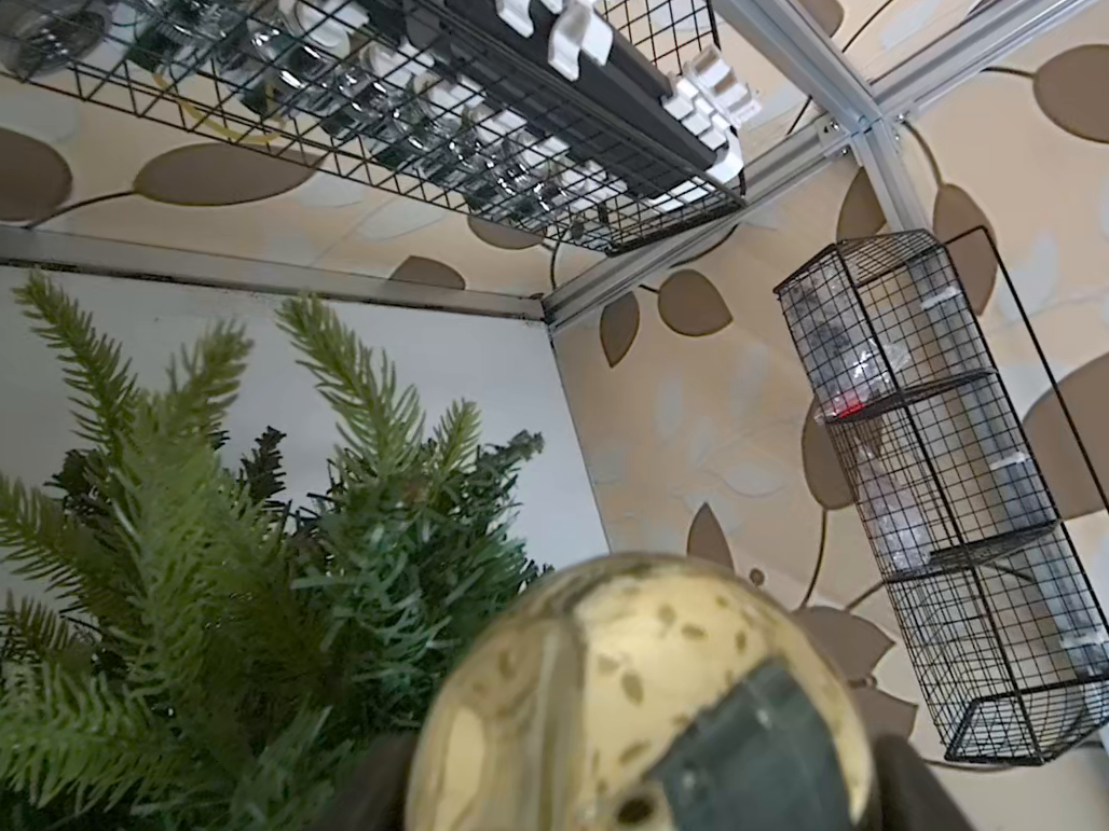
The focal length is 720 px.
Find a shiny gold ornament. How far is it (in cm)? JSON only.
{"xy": [641, 783], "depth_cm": 6.9}
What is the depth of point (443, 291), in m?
0.757
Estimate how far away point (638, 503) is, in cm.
85.0
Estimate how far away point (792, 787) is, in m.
0.072
